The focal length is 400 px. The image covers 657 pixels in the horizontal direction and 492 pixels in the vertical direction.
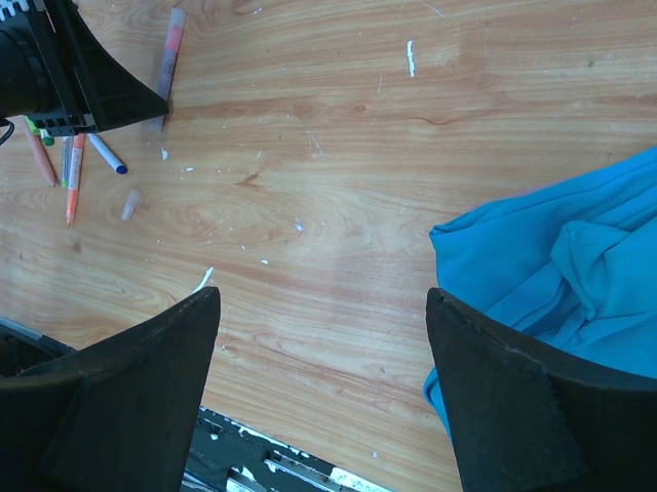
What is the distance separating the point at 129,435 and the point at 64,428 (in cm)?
2.3

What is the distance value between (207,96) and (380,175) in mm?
193

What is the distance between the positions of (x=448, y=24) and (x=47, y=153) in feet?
1.637

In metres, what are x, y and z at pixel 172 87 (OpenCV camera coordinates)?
(-0.151, -0.155, 0.393)

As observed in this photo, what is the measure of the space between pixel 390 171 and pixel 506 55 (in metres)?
0.100

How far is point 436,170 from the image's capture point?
0.262 m

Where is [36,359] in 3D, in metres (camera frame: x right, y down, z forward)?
(-0.347, 0.139, 0.474)

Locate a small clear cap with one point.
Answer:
(131,203)

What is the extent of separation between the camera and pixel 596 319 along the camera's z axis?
0.190 m

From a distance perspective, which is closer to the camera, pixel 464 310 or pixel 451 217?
pixel 464 310

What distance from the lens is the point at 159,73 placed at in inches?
15.54

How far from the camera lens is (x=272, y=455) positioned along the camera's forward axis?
31.5 centimetres

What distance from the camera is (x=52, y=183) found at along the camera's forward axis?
48.3 centimetres

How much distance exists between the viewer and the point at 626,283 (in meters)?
0.176

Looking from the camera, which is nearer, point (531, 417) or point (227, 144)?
point (531, 417)

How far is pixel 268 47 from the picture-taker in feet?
1.105

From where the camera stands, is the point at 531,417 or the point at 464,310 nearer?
the point at 531,417

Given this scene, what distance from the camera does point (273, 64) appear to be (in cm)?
33.3
